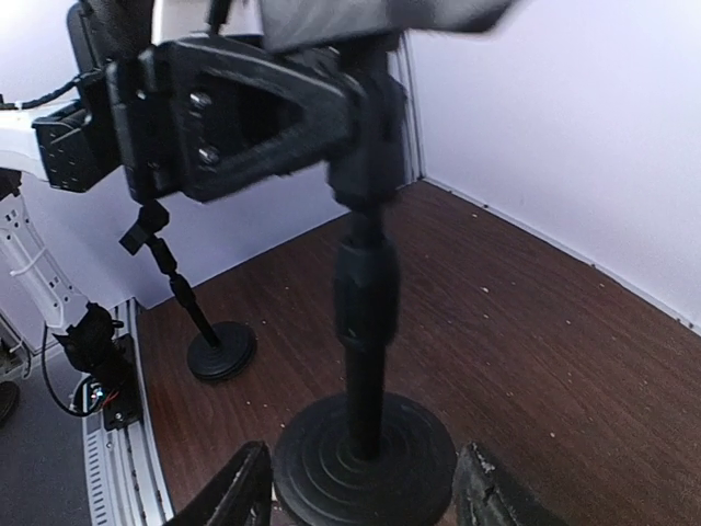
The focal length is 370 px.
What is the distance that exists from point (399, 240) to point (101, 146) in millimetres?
550

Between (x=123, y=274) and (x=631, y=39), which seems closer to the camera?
(x=631, y=39)

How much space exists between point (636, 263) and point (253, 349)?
622 mm

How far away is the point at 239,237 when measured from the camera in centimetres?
73.0

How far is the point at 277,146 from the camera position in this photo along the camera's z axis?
0.385 feet

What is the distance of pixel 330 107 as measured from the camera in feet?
0.328

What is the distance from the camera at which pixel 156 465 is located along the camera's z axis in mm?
384

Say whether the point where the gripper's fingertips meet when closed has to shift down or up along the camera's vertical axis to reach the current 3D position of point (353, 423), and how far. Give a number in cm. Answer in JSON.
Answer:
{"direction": "down", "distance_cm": 2.3}

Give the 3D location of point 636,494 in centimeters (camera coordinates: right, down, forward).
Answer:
(29.6, 24.7, 25.8)

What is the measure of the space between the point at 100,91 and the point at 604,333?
1.996ft

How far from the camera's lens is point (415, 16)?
0.075 metres

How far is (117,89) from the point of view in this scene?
4.50 inches

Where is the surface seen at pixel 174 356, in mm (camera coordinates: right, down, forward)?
(-292, 155, 538)

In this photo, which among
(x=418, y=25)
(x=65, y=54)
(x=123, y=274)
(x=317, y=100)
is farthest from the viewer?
(x=123, y=274)

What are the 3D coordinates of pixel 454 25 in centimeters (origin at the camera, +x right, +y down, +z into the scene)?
(2.2, -5.3, 7.1)

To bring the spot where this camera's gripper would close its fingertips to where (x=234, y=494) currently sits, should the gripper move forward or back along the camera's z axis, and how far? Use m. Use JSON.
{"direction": "back", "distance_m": 0.026}

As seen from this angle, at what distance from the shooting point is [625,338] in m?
0.417

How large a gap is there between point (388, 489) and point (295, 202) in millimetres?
652

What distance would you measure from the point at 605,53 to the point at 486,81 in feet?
0.822

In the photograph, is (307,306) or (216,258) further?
(216,258)

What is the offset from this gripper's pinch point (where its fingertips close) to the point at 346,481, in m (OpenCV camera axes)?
(-0.007, 0.062, 0.081)

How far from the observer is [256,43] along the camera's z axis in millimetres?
112

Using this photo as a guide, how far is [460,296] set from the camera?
546mm

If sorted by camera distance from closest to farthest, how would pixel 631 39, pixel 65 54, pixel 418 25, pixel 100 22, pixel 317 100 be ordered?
pixel 418 25, pixel 317 100, pixel 100 22, pixel 631 39, pixel 65 54

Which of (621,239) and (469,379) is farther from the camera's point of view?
(621,239)

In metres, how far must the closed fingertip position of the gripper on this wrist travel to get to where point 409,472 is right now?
0.105

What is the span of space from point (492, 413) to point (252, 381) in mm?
315
